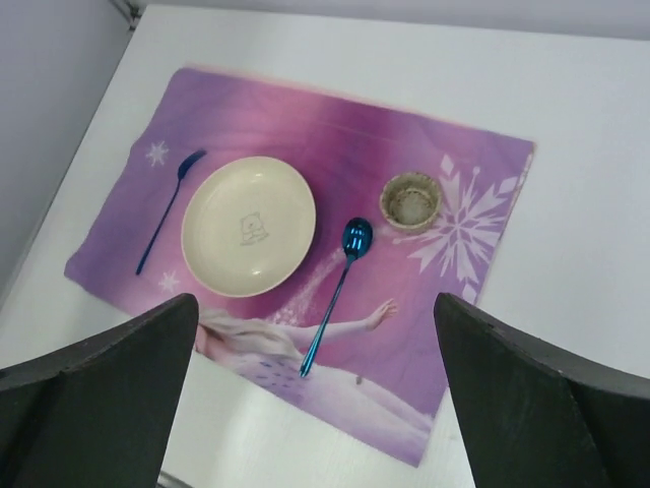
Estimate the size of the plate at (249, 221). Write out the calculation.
Actual size ≈ 19.8 cm
Edge pixels: (248, 158), (248, 296)
Size in pixels = 296 - 158 = 138 px
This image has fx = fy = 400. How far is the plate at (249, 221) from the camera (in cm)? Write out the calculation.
Depth = focal length · actual size / size in pixels = 400 · 19.8 / 138 = 57.4 cm
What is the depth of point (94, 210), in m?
0.65
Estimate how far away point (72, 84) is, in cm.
73.0
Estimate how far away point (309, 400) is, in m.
0.48
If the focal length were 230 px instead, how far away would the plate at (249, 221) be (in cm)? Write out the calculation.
Depth = focal length · actual size / size in pixels = 230 · 19.8 / 138 = 33.0 cm
